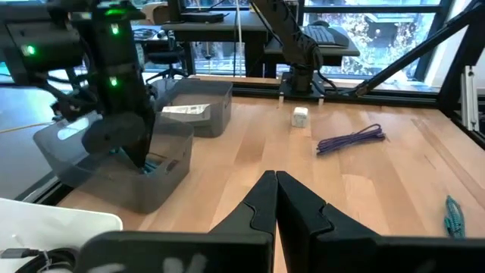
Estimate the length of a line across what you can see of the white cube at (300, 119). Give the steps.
Real size ≈ 4.5 cm
Edge pixels: (300, 107), (300, 127)
Size in pixels = 127 − 107 = 20 px
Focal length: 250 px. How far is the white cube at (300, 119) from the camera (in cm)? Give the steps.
Distance from the camera = focal length × real size ÷ size in pixels = 250 × 4.5 ÷ 20 = 56.2 cm
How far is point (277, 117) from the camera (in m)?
0.599
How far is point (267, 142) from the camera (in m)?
0.500
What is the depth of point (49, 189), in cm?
36.4
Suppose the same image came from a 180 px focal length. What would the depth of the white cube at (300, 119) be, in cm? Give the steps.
Distance from the camera = focal length × real size ÷ size in pixels = 180 × 4.5 ÷ 20 = 40.5 cm
